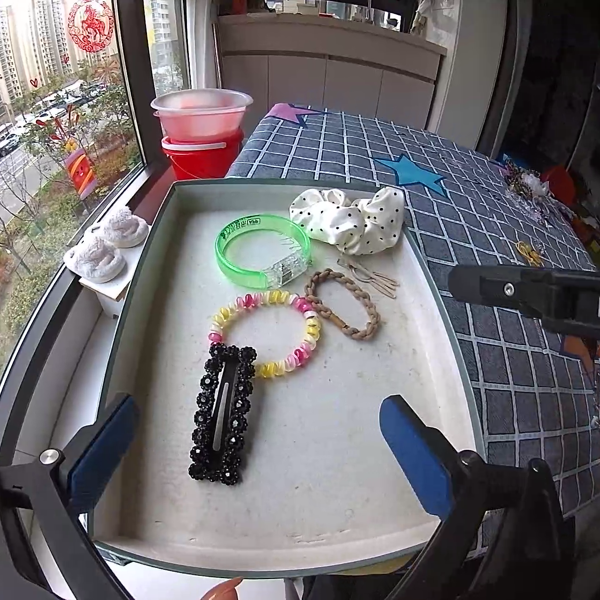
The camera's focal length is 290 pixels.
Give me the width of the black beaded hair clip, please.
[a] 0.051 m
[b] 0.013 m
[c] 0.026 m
[c] 0.026 m
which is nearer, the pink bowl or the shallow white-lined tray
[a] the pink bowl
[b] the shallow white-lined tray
[b] the shallow white-lined tray
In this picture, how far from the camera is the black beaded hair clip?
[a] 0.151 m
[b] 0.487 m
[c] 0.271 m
[a] 0.151 m
